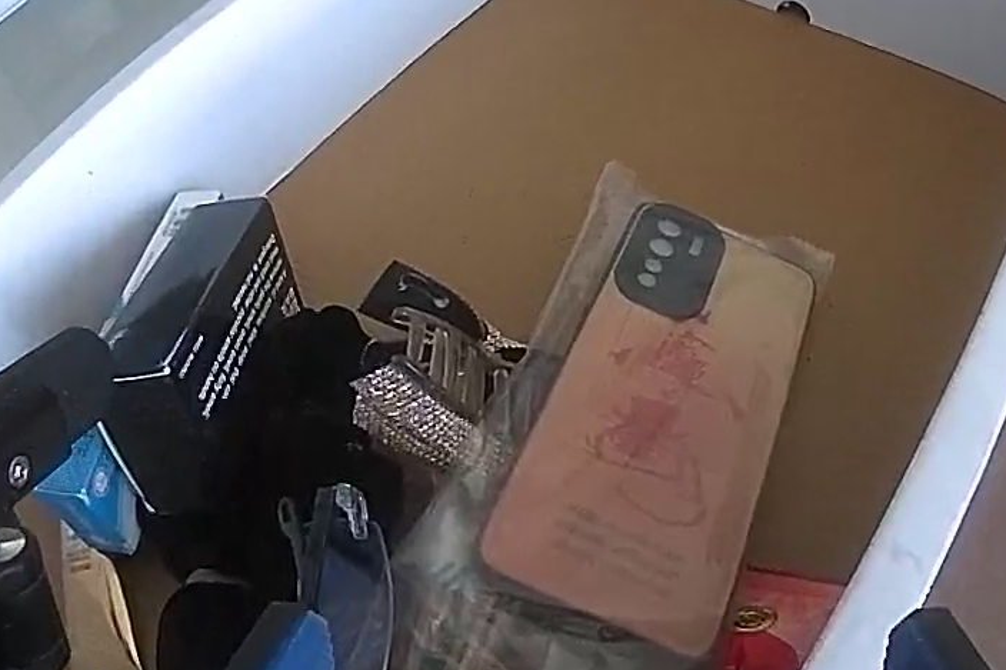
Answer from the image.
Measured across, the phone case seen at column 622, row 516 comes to 69 millimetres.
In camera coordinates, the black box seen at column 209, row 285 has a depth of 236 millimetres.
